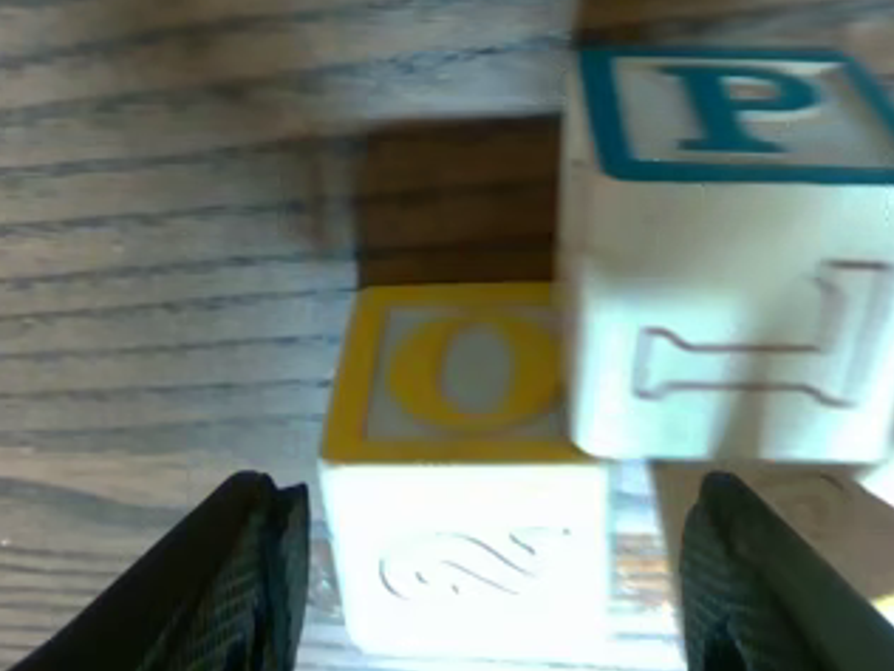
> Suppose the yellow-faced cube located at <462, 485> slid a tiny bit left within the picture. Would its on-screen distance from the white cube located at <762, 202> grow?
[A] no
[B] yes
[B] yes
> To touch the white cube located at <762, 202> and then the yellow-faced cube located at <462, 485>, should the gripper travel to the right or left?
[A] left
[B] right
[A] left
